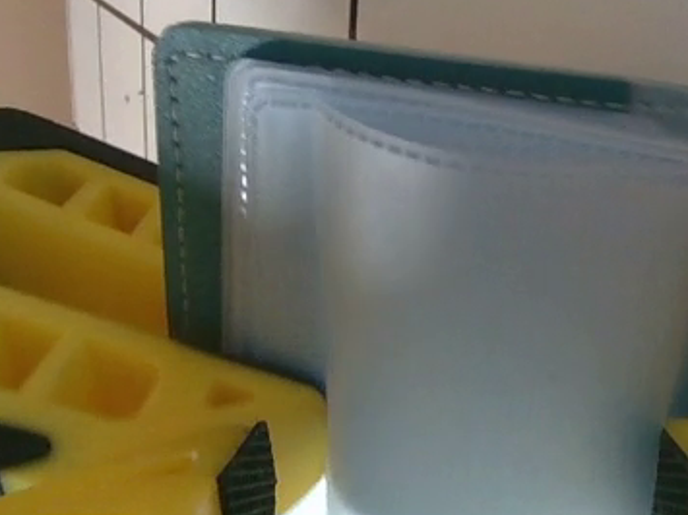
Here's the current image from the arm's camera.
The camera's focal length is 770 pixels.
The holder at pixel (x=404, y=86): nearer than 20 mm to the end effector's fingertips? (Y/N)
N
